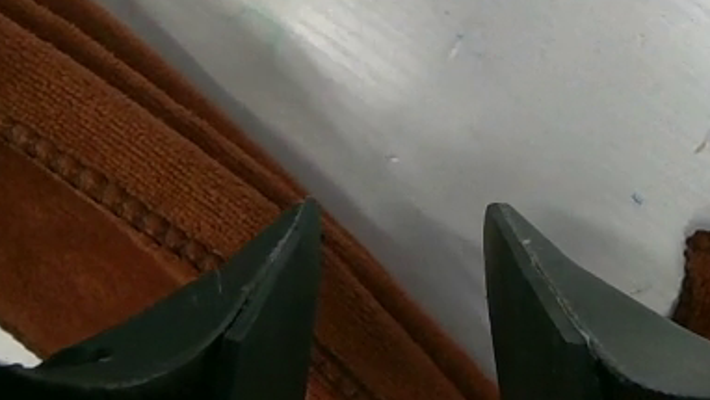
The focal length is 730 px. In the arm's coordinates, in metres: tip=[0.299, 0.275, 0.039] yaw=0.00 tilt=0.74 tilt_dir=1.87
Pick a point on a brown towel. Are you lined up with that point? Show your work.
Brown towel: at (67, 140)
Spot straight below the gripper: (431, 187)
Error right in the image ≈ -0.067 m
Error up in the image ≈ 0.016 m
Image right, in the arm's axes = (cos(yaw), sin(yaw)) = (cos(0.00), sin(0.00)) = (1.000, 0.000)
Image up, in the arm's axes = (-sin(yaw), cos(yaw)) = (0.000, 1.000)
Move = error right × image right + error up × image up = -0.067 × (1.000, 0.000) + 0.016 × (0.000, 1.000) = (-0.067, 0.016) m
Target = tip + move = (0.299, 0.275) + (-0.067, 0.016) = (0.232, 0.291) m
Distance to move = √((-0.067)² + 0.016²) = 0.069 m
Lined up (within 0.02 m)? 0.069 ≥ 0.02, so no
